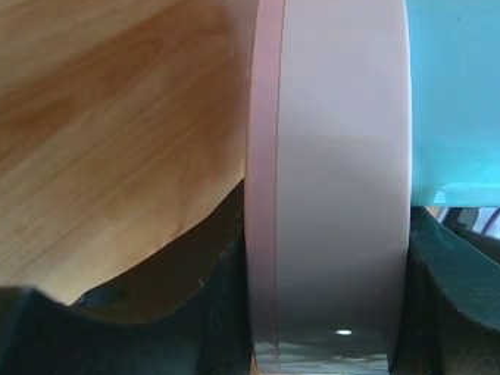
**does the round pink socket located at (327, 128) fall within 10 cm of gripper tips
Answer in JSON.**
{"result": true}

